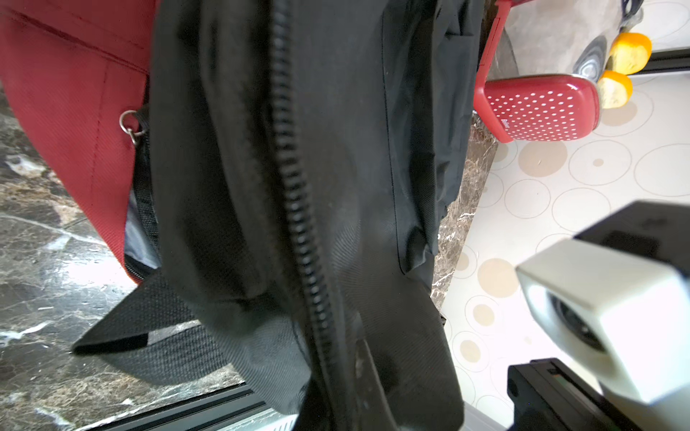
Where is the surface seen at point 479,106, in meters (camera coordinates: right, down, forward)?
(0.290, -0.215, 0.514)

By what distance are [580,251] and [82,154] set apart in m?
0.22

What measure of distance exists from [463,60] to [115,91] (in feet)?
0.93

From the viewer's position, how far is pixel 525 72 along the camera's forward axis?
0.43 m

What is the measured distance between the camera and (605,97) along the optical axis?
1.396ft

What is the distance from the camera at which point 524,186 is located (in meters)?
0.69

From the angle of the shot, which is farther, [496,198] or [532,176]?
[496,198]

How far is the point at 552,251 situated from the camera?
83mm

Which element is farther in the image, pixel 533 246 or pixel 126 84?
pixel 533 246

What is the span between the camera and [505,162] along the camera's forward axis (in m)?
0.74

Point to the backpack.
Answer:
[374, 167]

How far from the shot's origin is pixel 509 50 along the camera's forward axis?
455 mm

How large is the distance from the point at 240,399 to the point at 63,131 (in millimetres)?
361

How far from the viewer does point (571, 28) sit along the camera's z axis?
15.51 inches

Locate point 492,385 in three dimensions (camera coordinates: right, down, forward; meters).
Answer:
(0.426, 0.455, 0.684)

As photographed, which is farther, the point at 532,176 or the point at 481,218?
the point at 481,218

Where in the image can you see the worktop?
(41, 238)

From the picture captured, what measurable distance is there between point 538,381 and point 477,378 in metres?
0.77

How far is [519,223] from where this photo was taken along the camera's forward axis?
692mm
